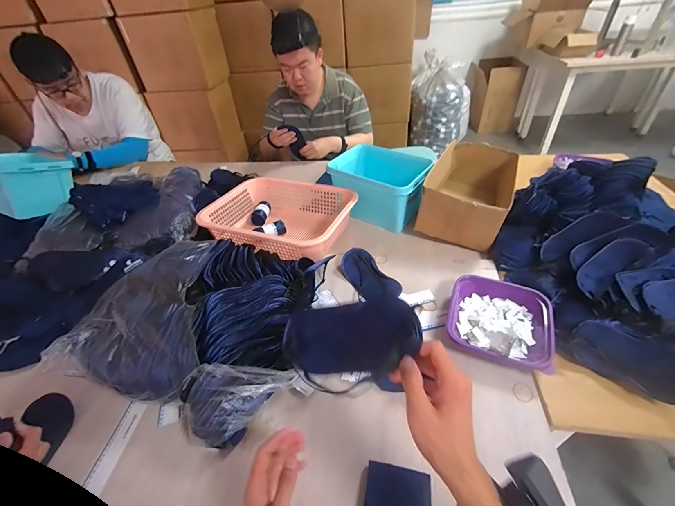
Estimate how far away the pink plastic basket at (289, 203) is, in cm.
89.9
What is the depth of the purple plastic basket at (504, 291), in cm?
61.3
